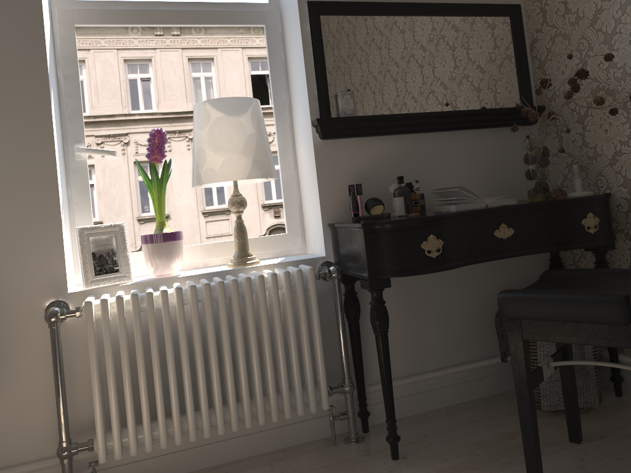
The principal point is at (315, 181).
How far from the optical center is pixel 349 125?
2203mm

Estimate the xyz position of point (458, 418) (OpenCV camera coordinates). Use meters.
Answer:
(0.57, 0.94, 2.16)

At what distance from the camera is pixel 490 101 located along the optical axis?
8.12ft

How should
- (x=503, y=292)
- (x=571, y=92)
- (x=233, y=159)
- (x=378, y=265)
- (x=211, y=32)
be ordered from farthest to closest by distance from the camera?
(x=211, y=32) → (x=571, y=92) → (x=233, y=159) → (x=378, y=265) → (x=503, y=292)

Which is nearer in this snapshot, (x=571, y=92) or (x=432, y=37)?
(x=571, y=92)

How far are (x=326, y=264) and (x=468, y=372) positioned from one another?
80 centimetres

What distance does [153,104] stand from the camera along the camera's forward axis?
7.43 ft

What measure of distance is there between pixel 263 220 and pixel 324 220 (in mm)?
320

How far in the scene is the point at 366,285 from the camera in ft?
6.18

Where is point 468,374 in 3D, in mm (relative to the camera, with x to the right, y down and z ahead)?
(654, 828, 2331)

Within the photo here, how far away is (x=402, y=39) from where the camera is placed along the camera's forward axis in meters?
2.36

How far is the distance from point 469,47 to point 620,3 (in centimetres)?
61

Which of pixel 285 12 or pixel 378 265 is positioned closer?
pixel 378 265

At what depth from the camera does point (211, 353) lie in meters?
1.86

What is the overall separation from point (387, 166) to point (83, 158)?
123cm

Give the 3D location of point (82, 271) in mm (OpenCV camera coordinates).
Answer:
(-822, 319, 1922)

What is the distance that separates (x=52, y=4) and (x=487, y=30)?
1.87m

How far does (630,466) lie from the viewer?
167 cm

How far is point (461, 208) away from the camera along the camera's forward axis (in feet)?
6.82

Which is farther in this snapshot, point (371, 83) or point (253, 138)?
point (371, 83)

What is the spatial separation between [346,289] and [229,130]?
77 centimetres

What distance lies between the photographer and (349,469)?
1.84m

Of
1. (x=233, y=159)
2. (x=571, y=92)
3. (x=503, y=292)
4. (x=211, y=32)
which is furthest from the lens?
(x=211, y=32)
